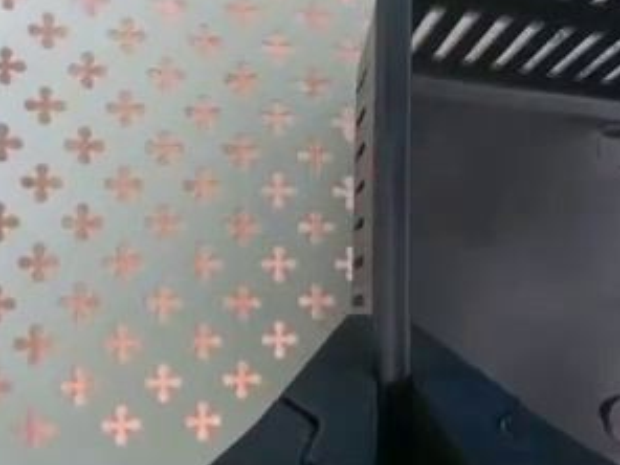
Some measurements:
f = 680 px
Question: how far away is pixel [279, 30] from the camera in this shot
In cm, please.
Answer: Roughly 28.0 centimeters.

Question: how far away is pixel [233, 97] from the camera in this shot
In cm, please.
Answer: Its depth is about 27.3 centimeters.

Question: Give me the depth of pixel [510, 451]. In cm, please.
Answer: It's 6.4 centimeters away.

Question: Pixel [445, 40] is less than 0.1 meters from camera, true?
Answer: Nope.

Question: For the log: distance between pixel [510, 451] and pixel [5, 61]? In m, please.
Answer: approx 0.251 meters

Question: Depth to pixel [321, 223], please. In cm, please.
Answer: Somewhere near 27.4 centimeters.

